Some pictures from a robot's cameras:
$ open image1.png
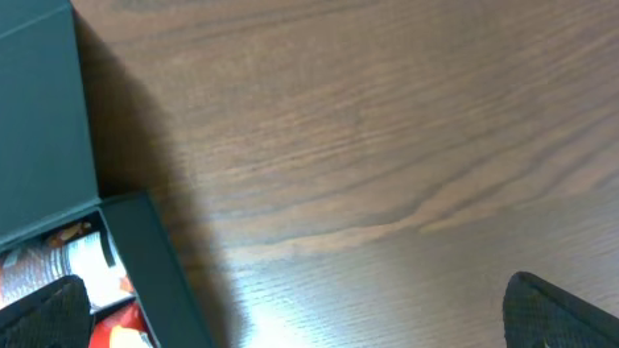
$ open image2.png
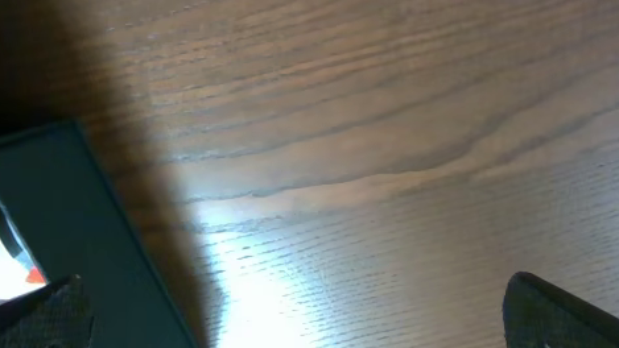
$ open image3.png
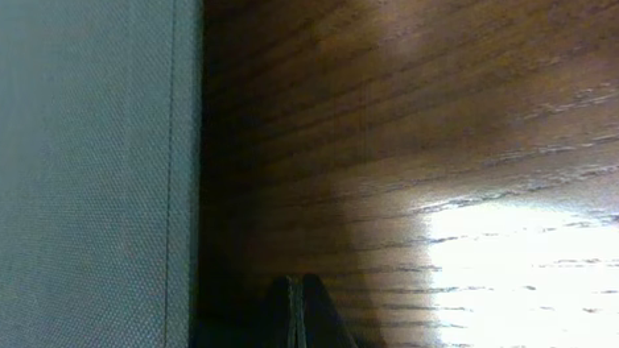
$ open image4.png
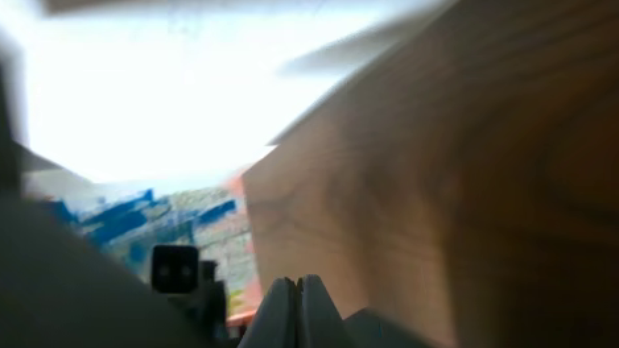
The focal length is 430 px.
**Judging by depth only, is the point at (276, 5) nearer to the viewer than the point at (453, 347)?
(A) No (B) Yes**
B

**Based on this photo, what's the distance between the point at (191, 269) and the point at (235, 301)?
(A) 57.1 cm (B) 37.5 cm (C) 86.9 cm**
C

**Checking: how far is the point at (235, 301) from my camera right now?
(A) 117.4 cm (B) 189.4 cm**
A

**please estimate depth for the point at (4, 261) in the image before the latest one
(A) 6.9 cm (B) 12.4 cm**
B

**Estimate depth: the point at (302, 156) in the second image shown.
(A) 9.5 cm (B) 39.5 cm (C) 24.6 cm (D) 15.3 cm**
C

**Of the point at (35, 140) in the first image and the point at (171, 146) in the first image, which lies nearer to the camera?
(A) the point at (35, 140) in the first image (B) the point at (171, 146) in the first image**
A

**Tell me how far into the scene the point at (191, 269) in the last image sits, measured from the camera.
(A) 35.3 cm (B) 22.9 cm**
A

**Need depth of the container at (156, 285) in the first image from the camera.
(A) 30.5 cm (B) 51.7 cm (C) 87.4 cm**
A

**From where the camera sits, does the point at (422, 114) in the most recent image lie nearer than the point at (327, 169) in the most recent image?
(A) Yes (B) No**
A

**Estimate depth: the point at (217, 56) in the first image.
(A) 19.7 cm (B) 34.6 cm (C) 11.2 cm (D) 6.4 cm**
B

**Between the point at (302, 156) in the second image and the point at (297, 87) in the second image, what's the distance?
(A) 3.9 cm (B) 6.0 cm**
A

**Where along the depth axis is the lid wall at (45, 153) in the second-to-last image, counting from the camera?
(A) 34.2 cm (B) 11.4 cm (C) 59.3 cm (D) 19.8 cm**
B

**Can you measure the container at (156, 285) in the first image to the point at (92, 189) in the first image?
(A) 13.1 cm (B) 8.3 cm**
B

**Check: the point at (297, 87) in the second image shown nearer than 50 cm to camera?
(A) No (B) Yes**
B

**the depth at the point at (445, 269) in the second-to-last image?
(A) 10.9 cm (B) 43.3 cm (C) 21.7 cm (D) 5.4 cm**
A

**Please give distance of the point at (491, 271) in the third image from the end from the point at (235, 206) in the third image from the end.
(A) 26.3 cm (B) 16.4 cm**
B

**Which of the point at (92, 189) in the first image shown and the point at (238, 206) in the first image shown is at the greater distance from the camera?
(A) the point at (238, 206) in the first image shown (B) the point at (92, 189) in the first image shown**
A

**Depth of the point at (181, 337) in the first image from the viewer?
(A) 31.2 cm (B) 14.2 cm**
A

